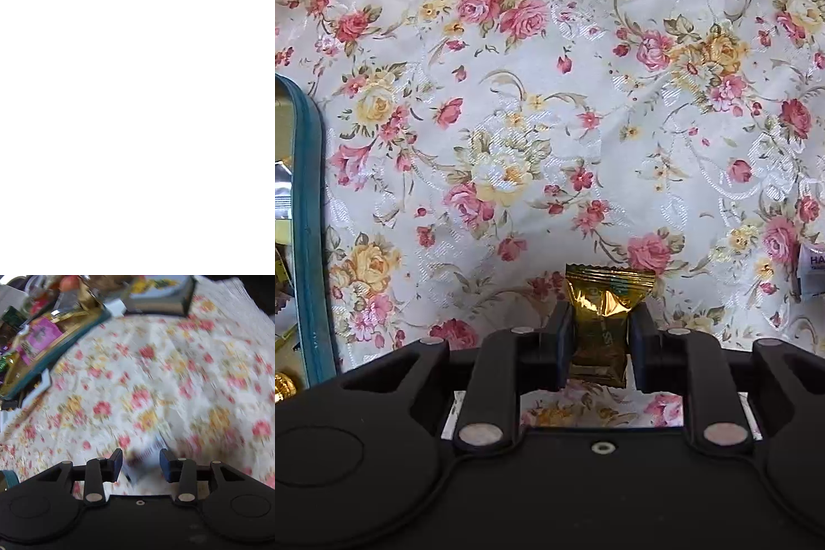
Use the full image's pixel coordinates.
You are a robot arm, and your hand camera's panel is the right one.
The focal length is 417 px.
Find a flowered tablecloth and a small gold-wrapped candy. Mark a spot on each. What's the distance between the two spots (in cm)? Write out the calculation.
Flowered tablecloth: at (600, 103), depth ≈ 21.3 cm
Small gold-wrapped candy: at (604, 325), depth ≈ 14.0 cm
Difference in the image plane ≈ 9.7 cm
Depth difference = 21.3 - 14.0 = 7.3 cm
Straight-line distance = √(difference in the image plane² + depth difference²) = √(9.7² + 7.3²) = 12.1 cm
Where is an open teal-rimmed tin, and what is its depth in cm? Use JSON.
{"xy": [305, 214], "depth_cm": 16.4}
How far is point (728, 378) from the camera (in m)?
0.078
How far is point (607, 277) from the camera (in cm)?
14.7
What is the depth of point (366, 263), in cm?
18.8
